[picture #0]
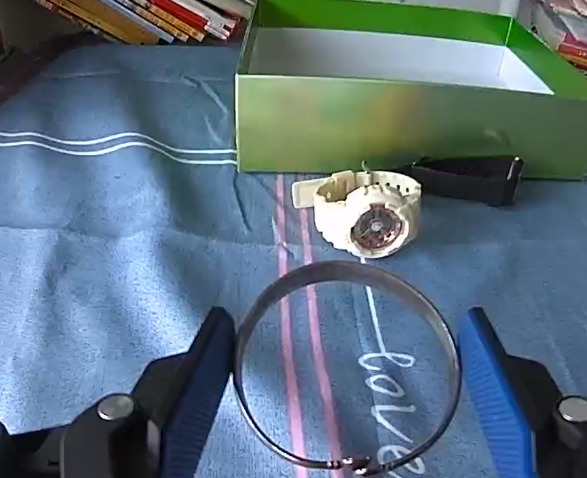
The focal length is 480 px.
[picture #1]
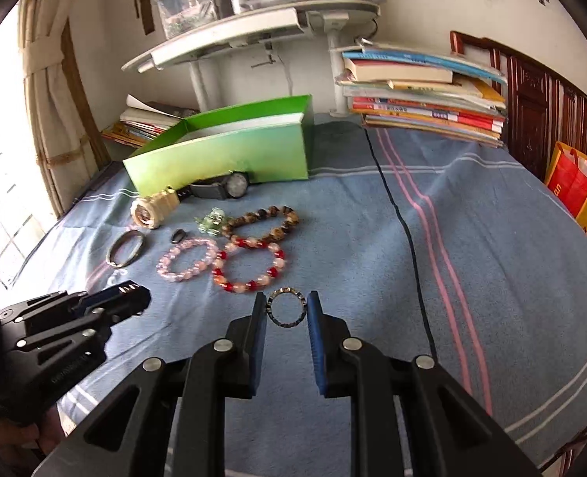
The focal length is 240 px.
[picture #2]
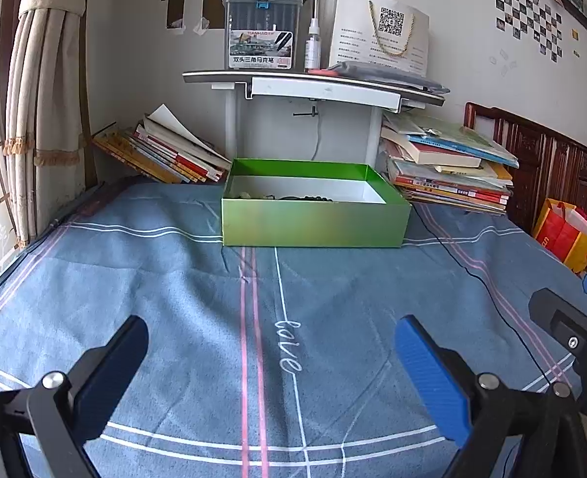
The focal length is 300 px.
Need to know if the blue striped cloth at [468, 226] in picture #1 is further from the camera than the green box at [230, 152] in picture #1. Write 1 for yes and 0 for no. 0
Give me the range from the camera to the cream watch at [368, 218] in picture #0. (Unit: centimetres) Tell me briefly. Somewhere near 25.6 centimeters.
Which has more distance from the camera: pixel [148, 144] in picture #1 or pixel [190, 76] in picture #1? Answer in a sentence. Pixel [190, 76] in picture #1 is farther.
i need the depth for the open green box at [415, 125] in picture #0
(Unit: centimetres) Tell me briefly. Around 29.7 centimeters.
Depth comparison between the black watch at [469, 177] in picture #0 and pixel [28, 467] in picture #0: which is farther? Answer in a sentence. My answer is the black watch at [469, 177] in picture #0.
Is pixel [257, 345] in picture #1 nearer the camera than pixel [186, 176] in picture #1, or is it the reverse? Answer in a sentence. Pixel [257, 345] in picture #1 is in front.
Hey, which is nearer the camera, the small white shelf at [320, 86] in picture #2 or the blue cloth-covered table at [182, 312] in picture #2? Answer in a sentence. The nearer one is the blue cloth-covered table.
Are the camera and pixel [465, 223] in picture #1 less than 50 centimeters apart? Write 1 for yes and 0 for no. 1
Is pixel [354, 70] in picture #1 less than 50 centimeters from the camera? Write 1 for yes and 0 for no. 1
